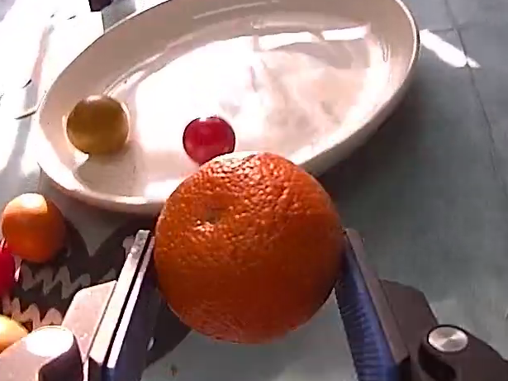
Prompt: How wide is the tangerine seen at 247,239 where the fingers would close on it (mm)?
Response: Approximately 41 mm.

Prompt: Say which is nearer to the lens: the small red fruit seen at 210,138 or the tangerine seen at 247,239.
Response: Looks like the tangerine.

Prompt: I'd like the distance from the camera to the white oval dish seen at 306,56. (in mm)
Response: Roughly 354 mm.

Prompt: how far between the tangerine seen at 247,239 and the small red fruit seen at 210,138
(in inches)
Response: Around 6.7 in, point to point.

